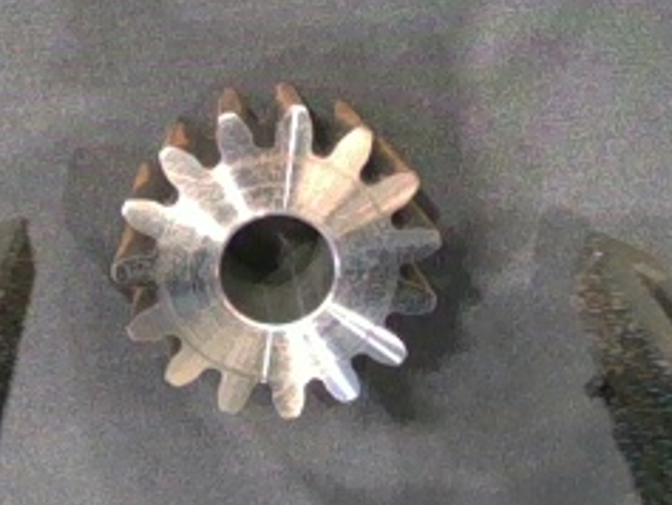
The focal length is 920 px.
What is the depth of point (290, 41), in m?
0.14
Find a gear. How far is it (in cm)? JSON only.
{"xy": [304, 208], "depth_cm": 11.9}
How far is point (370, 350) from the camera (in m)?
0.12
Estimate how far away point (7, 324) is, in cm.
11.2
